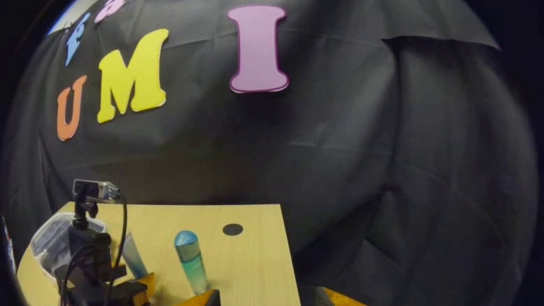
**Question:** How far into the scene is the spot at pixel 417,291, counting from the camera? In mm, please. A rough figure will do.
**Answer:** About 523 mm.

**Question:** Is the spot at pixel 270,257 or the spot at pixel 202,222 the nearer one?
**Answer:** The spot at pixel 270,257.

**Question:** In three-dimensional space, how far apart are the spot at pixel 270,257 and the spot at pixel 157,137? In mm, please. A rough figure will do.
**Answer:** About 539 mm.

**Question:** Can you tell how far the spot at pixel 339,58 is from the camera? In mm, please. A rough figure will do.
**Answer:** About 630 mm.

